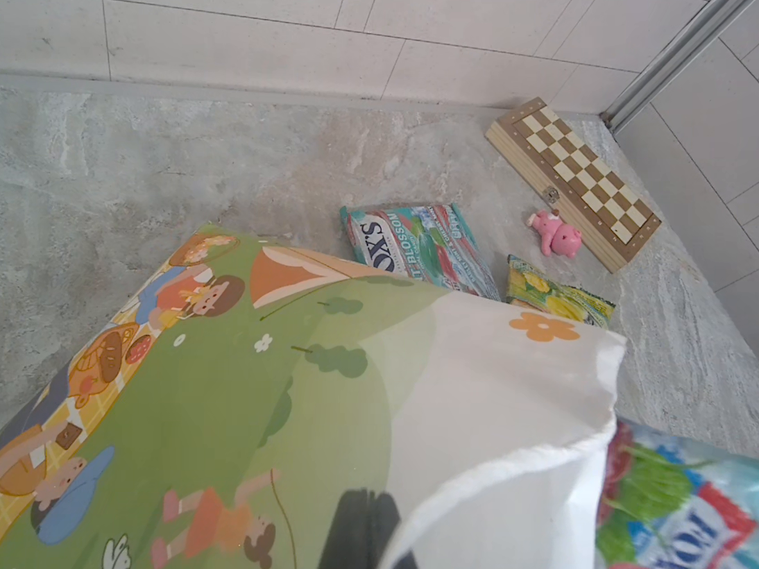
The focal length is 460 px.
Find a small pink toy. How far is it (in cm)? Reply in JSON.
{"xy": [559, 235], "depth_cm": 57.3}
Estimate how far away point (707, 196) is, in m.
0.727
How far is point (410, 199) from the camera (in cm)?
54.3
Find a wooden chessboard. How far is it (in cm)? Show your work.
Pixel: (541, 146)
Edge pixels: (512, 111), (639, 249)
Size in the image = √((639 - 512)² + (249 - 111)²) = 188 px
Actual size ≈ 24.1 cm
Depth = focal length × actual size / size in the image = 460 × 24.1 / 188 = 59.0 cm
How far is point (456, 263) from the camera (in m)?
0.515
